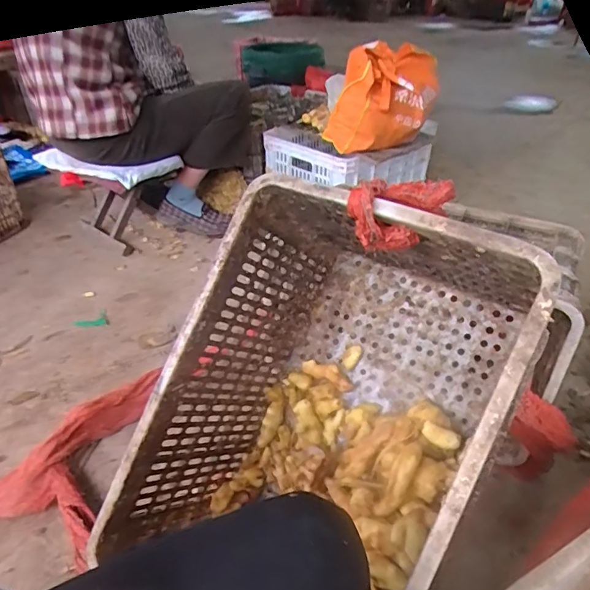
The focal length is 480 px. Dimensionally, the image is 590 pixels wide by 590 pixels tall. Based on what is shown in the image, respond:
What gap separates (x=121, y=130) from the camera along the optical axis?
3.794 feet

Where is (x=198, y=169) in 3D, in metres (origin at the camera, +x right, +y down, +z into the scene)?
(-0.275, -0.357, 1.380)

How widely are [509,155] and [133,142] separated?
1.405 metres

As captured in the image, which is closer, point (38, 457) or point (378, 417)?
point (378, 417)

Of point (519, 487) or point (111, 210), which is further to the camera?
point (111, 210)

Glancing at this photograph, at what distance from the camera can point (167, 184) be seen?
1424 mm

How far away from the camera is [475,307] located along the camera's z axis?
66.9cm

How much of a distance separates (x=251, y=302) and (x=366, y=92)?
78.5 cm

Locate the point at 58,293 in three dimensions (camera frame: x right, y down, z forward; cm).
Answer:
(-63.7, -0.4, 130.4)

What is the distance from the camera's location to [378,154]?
1249 millimetres

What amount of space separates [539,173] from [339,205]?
1.565m

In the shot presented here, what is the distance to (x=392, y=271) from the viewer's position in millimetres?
729

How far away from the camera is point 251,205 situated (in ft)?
1.835

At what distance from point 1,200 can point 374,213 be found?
4.474 feet

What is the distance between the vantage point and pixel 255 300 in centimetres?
64.2

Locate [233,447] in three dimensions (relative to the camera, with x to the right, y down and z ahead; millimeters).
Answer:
(-94, 233, 739)

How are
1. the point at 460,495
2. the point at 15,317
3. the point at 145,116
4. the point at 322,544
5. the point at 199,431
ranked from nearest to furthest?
the point at 322,544
the point at 460,495
the point at 199,431
the point at 145,116
the point at 15,317

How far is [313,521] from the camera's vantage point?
35.6 cm

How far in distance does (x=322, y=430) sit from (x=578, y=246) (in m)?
0.541

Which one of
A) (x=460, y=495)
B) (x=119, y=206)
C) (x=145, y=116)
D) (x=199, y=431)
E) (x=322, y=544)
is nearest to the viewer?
(x=322, y=544)

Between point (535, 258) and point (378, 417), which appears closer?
point (535, 258)

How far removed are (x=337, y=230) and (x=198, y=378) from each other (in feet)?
0.873

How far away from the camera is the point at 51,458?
833 mm
